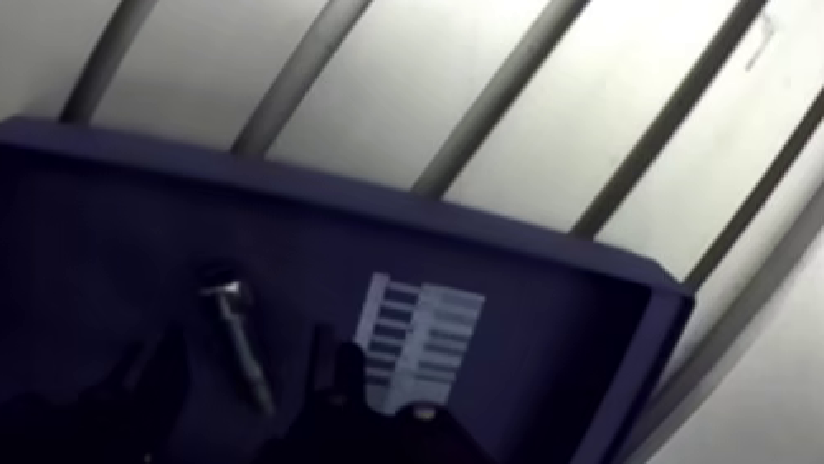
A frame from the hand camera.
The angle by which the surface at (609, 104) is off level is 0°.
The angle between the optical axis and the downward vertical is 22°.
